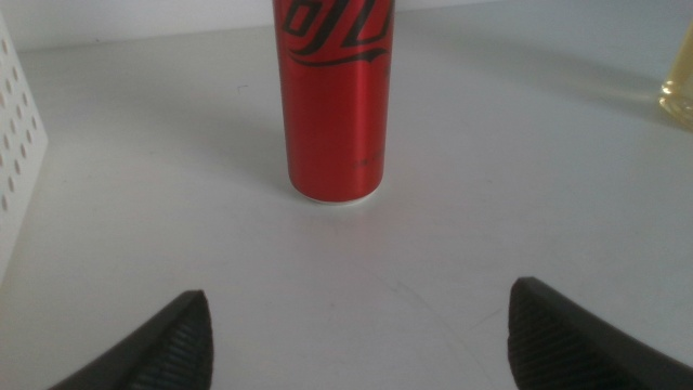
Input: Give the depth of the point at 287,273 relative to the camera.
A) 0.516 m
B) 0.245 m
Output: B) 0.245 m
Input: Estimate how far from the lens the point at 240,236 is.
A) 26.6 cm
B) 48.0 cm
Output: A) 26.6 cm
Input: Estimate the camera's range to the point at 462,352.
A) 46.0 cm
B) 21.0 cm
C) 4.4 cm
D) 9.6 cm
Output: B) 21.0 cm
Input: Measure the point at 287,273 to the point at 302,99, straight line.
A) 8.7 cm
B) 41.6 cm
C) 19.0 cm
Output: A) 8.7 cm
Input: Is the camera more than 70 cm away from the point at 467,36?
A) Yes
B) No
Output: B) No
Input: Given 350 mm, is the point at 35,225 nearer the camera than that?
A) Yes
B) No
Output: A) Yes
